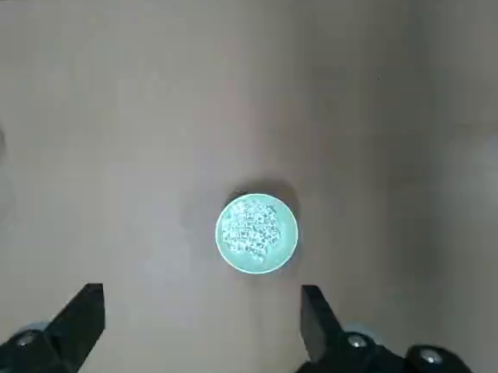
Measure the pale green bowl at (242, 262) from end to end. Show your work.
Real size ≈ 13.7 cm
Opposite edges: (216, 234), (298, 234)
Size in the image = 298 - 216 = 82 px
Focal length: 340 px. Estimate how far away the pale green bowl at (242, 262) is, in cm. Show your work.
Distance from the camera = focal length * real size / size in the image = 340 * 13.7 / 82 = 56.8 cm
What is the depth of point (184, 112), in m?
0.586
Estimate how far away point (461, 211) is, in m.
0.592
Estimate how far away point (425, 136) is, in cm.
58.0
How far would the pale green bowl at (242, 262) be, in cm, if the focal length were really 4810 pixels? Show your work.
Distance from the camera = focal length * real size / size in the image = 4810 * 13.7 / 82 = 803.6 cm
